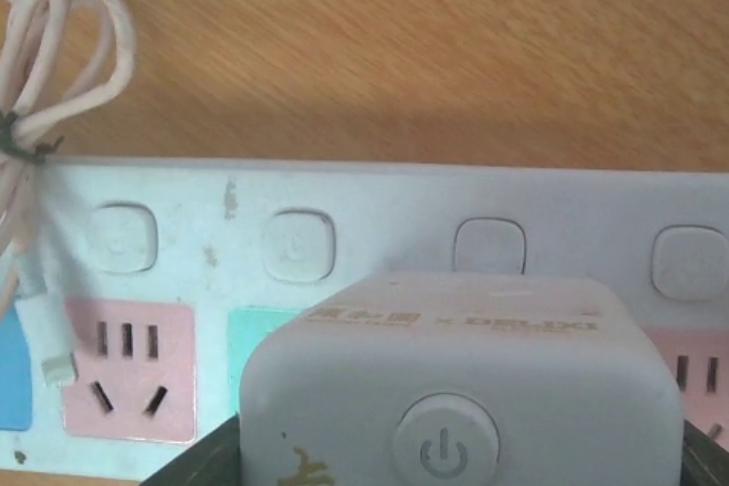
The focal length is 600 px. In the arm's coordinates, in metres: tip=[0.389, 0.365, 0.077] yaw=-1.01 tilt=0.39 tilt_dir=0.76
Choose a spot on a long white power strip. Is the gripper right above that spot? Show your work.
Long white power strip: at (579, 217)
Going straight down, the gripper lands at: (456, 448)
Gap right in the picture ≈ 0.022 m
Gap up in the picture ≈ 0.036 m
Picture right, in the arm's axes = (cos(yaw), sin(yaw)) = (cos(-1.01), sin(-1.01)) = (0.532, -0.847)
Picture up, in the arm's axes = (-sin(yaw), cos(yaw)) = (0.847, 0.532)
Move = gap right * picture right + gap up * picture up = 0.022 * (0.532, -0.847) + 0.036 * (0.847, 0.532) = (0.042, 0.001) m
Target = tip + move = (0.389, 0.365) + (0.042, 0.001) = (0.431, 0.366) m
Distance to move = sqrt(0.042^2 + 0.001^2) = 0.042 m
Lined up (within 0.02 m)? 0.042 >= 0.02, so no
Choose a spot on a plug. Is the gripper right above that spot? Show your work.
Plug: at (457, 440)
Going straight down, the gripper lands at: (456, 448)
Gap right in the picture ≈ 0.002 m
Gap up in the picture ≈ 0.012 m
Picture right, in the arm's axes = (cos(yaw), sin(yaw)) = (cos(-1.01), sin(-1.01)) = (0.532, -0.847)
Picture up, in the arm's axes = (-sin(yaw), cos(yaw)) = (0.847, 0.532)
Move = gap right * picture right + gap up * picture up = 0.002 * (0.532, -0.847) + 0.012 * (0.847, 0.532) = (0.011, 0.005) m
Target = tip + move = (0.389, 0.365) + (0.011, 0.005) = (0.400, 0.370) m
Distance to move = sqrt(0.011^2 + 0.005^2) = 0.012 m
Lined up (within 0.02 m)? 0.012 < 0.02, so yes
